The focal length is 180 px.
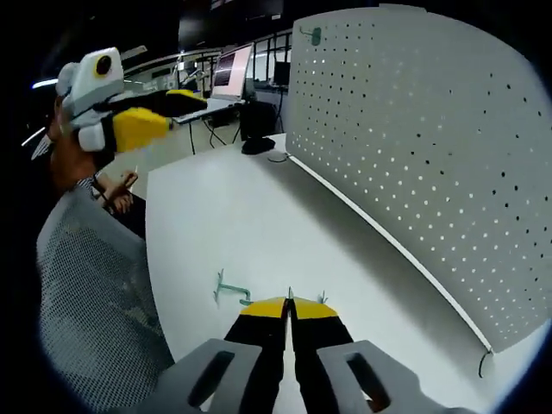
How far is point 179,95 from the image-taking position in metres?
0.118

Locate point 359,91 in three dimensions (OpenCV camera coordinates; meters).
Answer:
(0.116, -0.187, 0.224)

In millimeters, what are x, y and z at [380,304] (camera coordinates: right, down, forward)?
(128, 126, 197)

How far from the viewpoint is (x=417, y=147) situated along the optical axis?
0.183m

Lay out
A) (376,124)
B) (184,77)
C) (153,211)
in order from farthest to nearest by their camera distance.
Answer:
(184,77) > (153,211) > (376,124)

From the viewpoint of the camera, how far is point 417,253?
229mm

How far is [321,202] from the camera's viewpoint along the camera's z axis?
34.5 cm

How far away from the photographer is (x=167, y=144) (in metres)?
2.603

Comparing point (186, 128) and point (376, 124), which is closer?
point (376, 124)

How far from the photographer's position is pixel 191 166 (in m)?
0.438

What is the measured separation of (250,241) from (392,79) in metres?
0.319

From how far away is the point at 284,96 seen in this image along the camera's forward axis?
82.57 inches

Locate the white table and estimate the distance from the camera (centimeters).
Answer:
[224, 224], 29.2 centimeters

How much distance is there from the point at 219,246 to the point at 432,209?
0.316m

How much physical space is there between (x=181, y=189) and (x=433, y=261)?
1.650 ft

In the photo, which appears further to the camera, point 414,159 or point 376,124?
point 376,124

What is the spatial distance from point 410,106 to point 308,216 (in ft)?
0.795

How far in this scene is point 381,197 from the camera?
0.885ft
